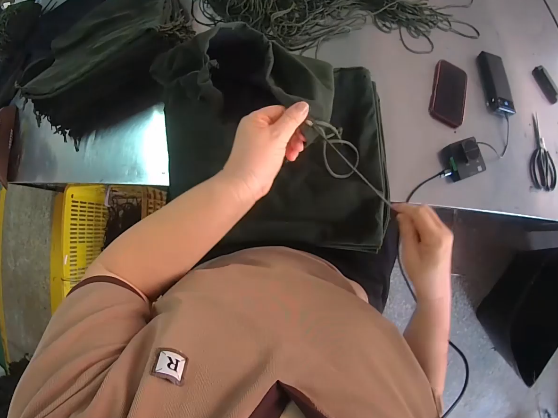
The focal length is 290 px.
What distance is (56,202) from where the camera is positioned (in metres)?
1.199

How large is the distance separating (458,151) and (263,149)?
0.397 metres

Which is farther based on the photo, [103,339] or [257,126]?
[257,126]

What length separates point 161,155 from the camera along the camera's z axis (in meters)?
0.559

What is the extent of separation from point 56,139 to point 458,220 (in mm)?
1439

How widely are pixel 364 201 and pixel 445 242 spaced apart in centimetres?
17.2

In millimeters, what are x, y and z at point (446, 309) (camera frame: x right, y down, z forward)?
(236, 134, 333)

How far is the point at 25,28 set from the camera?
0.609 meters

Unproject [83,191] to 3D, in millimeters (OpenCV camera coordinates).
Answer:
(-769, -74, 957)

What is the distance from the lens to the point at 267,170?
1.054 ft

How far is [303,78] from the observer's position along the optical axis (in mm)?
379

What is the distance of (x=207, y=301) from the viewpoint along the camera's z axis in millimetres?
257

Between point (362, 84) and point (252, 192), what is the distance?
28.3cm

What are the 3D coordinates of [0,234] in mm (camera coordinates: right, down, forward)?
(-1864, 163, 1268)

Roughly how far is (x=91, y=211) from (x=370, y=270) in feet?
3.702

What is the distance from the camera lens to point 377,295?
0.512m

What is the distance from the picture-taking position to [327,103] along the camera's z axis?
0.365m

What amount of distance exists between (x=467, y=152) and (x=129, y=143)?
27.61 inches

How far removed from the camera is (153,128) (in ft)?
1.843
